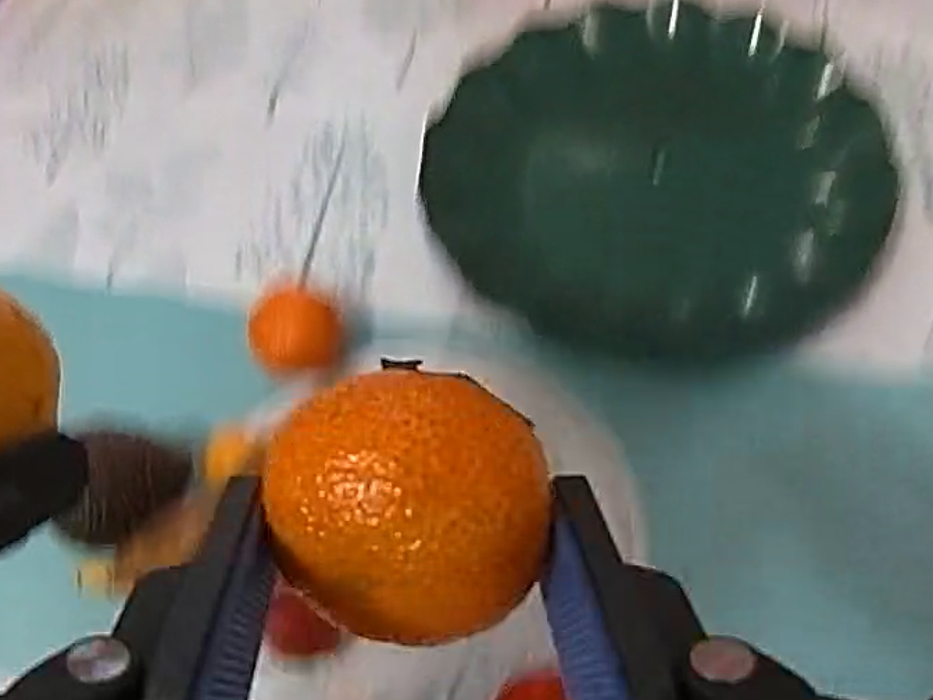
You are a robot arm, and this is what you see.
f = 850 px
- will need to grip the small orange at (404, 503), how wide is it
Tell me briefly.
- About 1.4 in, judging by the image.
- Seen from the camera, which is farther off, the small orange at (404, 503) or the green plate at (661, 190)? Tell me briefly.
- Looks like the green plate.
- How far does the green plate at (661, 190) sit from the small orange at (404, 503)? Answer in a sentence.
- It comes to 13.5 in.
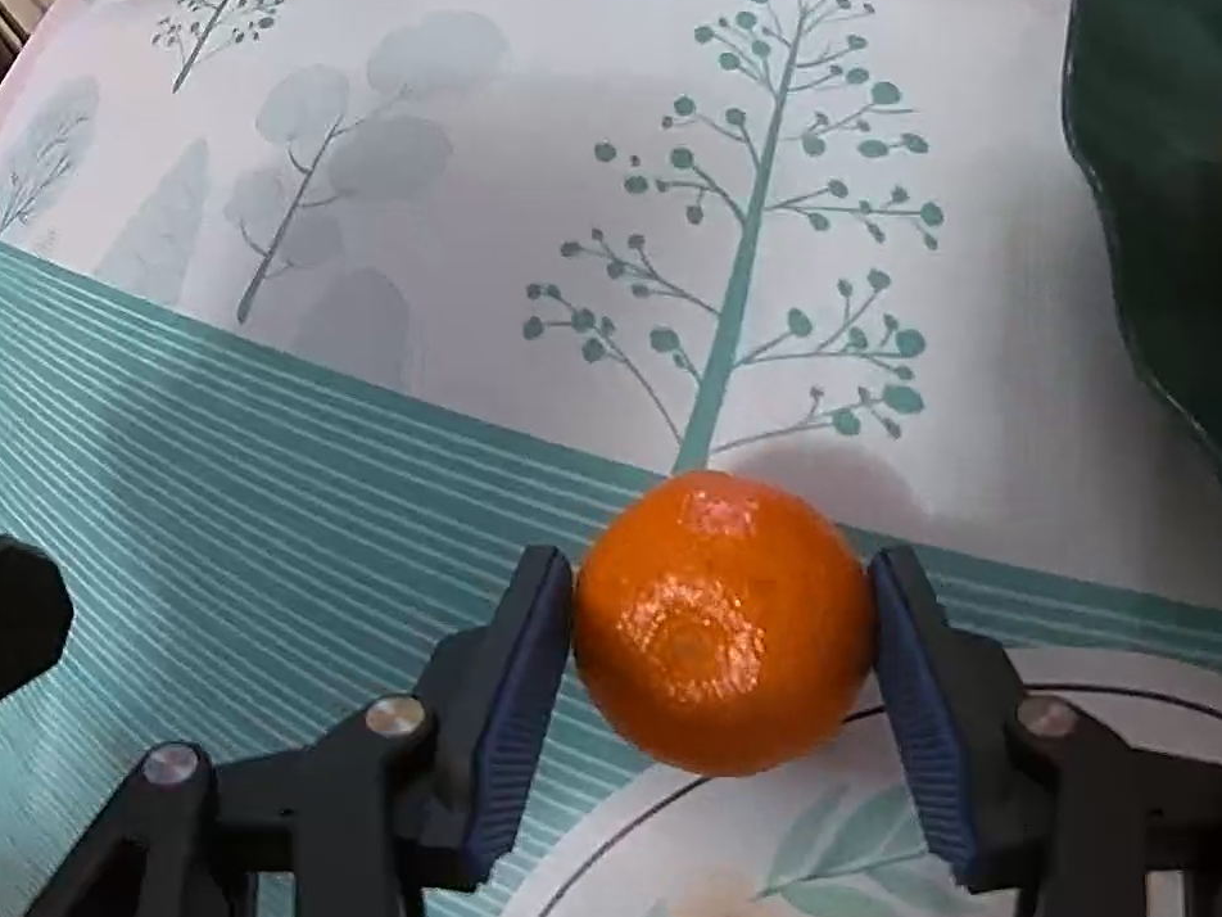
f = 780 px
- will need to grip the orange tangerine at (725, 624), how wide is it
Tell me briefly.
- About 1.7 in, judging by the image.
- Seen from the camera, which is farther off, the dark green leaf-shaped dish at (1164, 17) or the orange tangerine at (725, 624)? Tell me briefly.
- Looks like the dark green leaf-shaped dish.
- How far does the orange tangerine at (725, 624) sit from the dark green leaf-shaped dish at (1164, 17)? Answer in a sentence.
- It comes to 6.2 in.
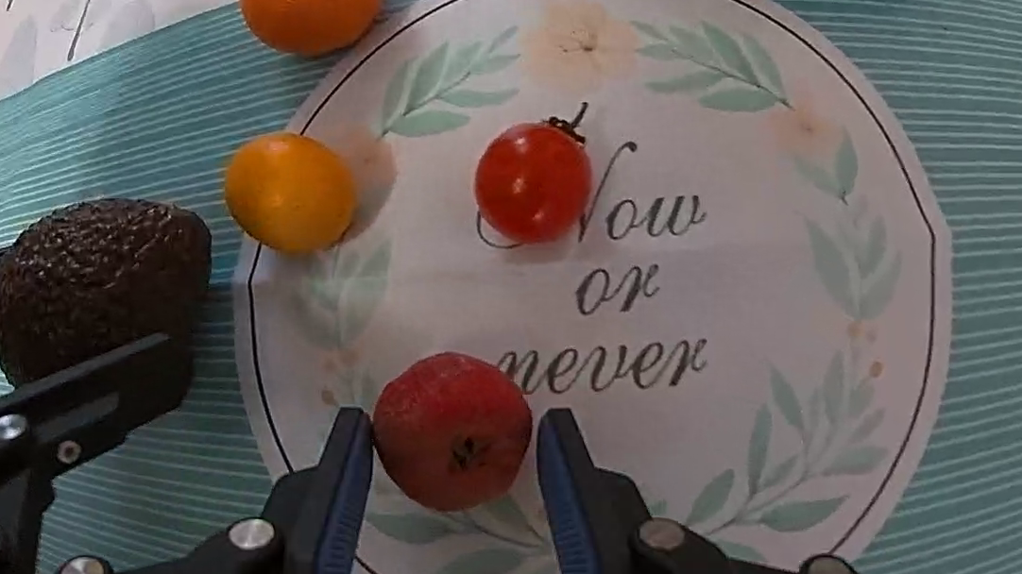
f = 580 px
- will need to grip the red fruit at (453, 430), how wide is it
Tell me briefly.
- About 1.3 in, judging by the image.
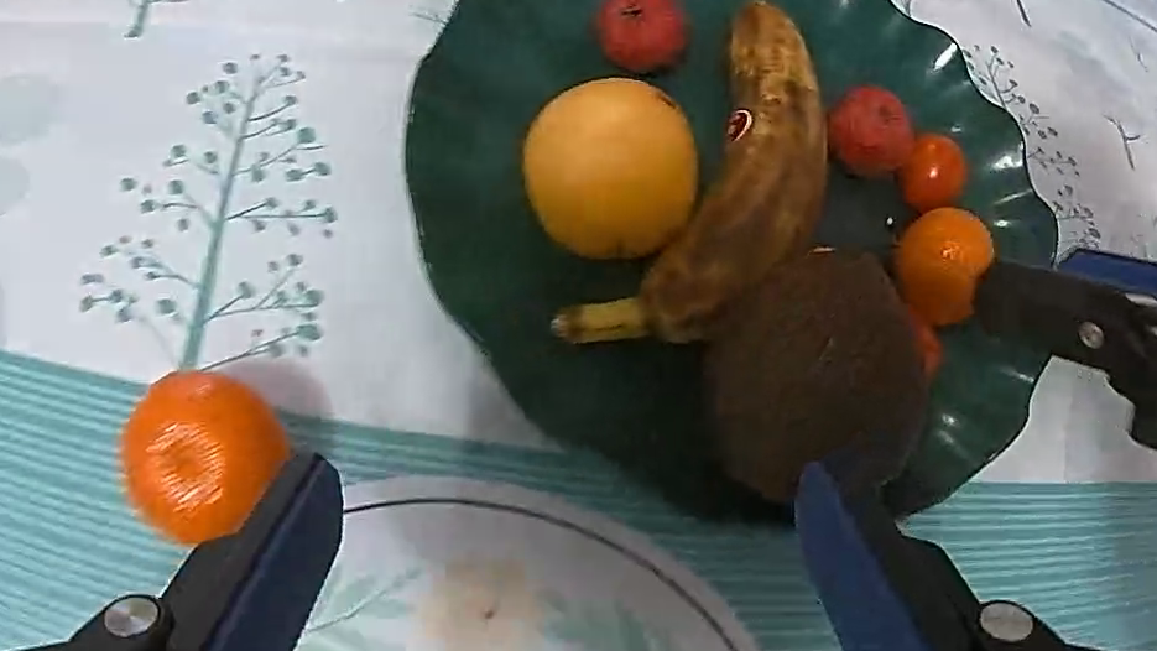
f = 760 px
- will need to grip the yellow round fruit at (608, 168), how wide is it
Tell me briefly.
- About 2.0 in, judging by the image.
